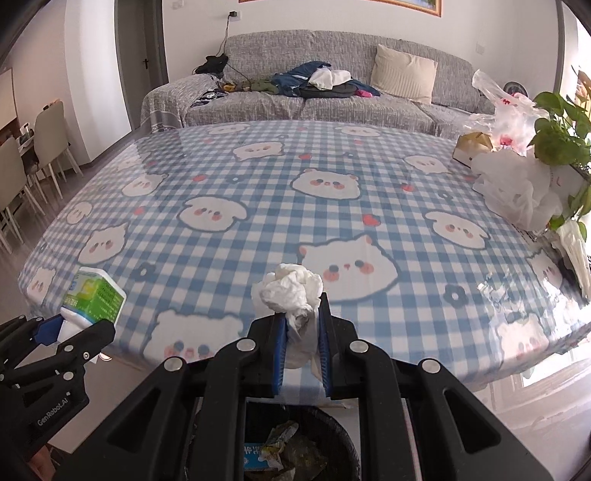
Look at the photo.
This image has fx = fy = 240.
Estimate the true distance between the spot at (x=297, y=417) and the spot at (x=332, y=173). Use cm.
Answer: 42 centimeters
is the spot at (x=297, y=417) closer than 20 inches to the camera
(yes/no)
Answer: yes
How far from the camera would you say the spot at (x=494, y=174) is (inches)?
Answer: 13 inches
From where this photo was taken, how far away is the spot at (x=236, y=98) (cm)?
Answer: 107 centimeters
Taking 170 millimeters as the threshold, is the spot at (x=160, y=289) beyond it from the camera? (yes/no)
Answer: yes
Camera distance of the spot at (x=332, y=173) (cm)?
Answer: 37 centimeters
